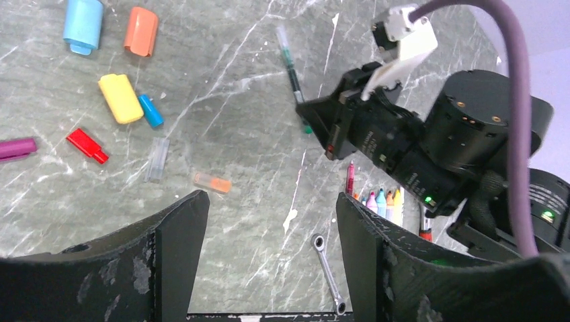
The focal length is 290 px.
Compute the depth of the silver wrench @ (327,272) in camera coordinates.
42.3 cm

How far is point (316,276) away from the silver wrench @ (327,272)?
2.0 cm

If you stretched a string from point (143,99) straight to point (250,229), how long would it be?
18.4 cm

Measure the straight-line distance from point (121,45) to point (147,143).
9.3 cm

